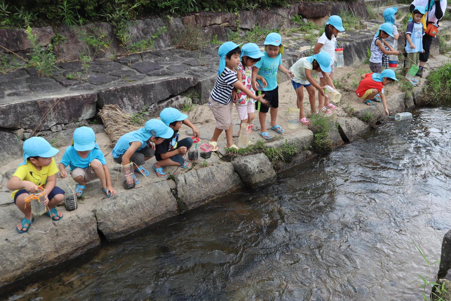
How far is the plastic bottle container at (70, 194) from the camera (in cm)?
334.2
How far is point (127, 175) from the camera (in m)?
3.64
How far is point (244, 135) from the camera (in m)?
4.59
